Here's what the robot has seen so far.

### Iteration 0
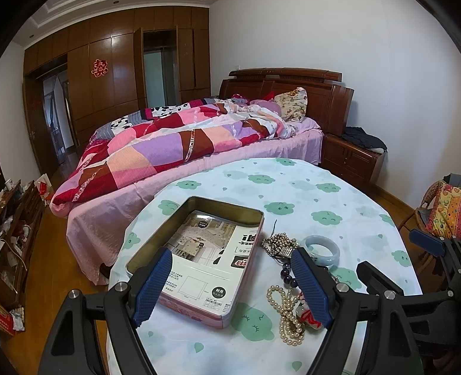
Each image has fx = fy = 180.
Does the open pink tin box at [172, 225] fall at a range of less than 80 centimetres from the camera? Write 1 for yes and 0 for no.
1
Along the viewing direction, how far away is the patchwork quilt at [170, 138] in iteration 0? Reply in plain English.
The patchwork quilt at [170, 138] in iteration 0 sits 91.4 centimetres from the camera.

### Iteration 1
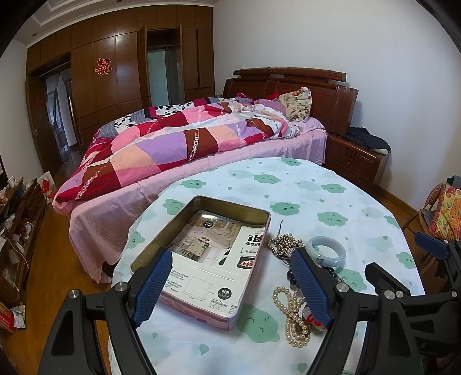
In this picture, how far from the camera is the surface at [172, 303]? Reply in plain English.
The surface at [172, 303] sits 18.0 centimetres from the camera.
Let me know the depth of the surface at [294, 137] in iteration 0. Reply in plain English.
Along the camera's viewing axis, the surface at [294, 137] in iteration 0 is 131.4 centimetres out.
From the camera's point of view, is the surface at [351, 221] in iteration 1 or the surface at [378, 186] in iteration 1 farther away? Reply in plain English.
For the surface at [378, 186] in iteration 1 versus the surface at [351, 221] in iteration 1, the deeper object is the surface at [378, 186] in iteration 1.
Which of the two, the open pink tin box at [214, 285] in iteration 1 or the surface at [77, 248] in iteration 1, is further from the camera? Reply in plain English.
Out of the open pink tin box at [214, 285] in iteration 1 and the surface at [77, 248] in iteration 1, the one further from the camera is the surface at [77, 248] in iteration 1.
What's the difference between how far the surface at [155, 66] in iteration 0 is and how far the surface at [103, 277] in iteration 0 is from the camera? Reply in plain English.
The range offset of the surface at [155, 66] in iteration 0 beyond the surface at [103, 277] in iteration 0 is 226.8 centimetres.
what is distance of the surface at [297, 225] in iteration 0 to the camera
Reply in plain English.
Relative to the camera, the surface at [297, 225] in iteration 0 sits at a depth of 33.9 centimetres.
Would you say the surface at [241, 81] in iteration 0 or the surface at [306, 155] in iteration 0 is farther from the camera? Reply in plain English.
Checking the surface at [241, 81] in iteration 0 against the surface at [306, 155] in iteration 0, the farther from the camera turns out to be the surface at [241, 81] in iteration 0.
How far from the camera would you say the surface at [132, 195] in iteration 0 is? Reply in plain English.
The z-distance from the camera to the surface at [132, 195] in iteration 0 is 74.4 centimetres.
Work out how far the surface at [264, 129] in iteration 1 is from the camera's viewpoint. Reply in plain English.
The surface at [264, 129] in iteration 1 is at a depth of 122.3 centimetres.
